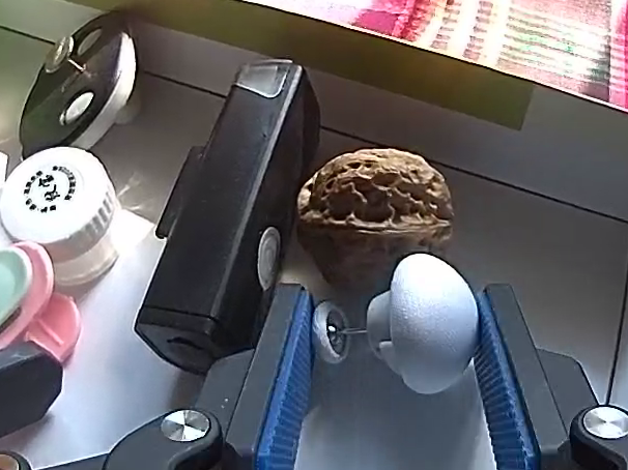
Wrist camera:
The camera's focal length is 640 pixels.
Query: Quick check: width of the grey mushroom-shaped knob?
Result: 20 mm.
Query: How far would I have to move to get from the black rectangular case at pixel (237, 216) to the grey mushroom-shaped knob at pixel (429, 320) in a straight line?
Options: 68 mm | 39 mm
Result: 39 mm
